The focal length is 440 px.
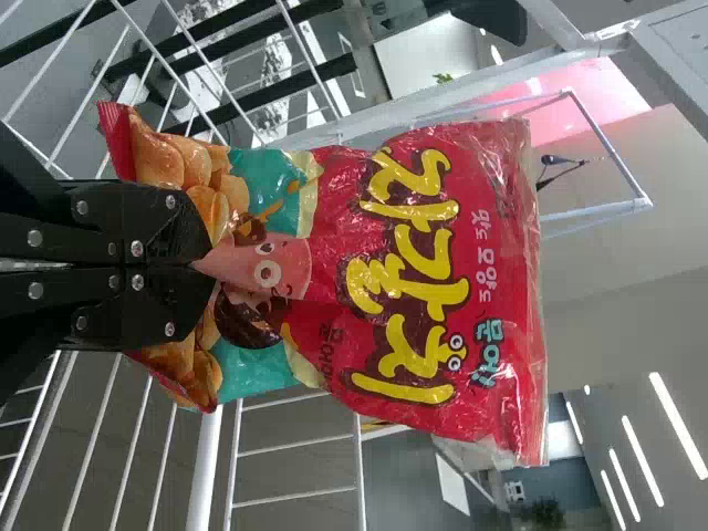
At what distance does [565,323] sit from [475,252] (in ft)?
4.389

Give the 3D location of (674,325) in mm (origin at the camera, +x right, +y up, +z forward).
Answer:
(1032, -206, 1413)

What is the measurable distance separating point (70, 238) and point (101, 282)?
0.051ft

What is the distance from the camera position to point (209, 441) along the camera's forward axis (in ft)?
0.856

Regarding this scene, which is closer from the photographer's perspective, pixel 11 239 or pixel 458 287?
pixel 11 239

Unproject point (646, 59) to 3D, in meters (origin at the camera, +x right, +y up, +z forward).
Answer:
(0.213, 0.152, 0.320)

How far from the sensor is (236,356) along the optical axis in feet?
0.609

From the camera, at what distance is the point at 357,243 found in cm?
16.9

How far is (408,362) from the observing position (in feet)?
0.553

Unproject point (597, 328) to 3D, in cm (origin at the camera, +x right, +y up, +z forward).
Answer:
(76.8, -21.0, 139.2)

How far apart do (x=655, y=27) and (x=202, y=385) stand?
0.399m

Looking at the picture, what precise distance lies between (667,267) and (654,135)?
1.804ft

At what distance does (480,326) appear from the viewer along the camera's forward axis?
0.176 m

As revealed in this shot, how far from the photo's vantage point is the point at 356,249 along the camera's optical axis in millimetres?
168

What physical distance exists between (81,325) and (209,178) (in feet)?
0.335

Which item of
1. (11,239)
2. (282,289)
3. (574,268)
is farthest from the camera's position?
(574,268)

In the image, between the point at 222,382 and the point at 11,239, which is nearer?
the point at 11,239

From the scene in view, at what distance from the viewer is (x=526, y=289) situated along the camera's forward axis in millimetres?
188

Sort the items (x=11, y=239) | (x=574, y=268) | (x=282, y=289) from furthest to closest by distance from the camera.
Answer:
1. (x=574, y=268)
2. (x=282, y=289)
3. (x=11, y=239)

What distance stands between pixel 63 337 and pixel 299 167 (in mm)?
119

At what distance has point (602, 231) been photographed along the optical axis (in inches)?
52.99

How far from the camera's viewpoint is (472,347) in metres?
0.173

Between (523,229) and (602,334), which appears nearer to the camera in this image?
(523,229)
